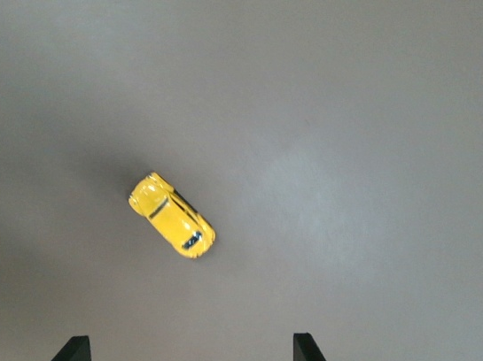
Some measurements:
<question>If the jaws kept going straight ahead, would they pass within 0.036m of the yellow beetle car? Write 1 for yes and 0 for no.</question>
<answer>0</answer>
<question>how far ahead of the gripper tips is the yellow beetle car along its axis
In m, please.</question>
<answer>0.196m</answer>
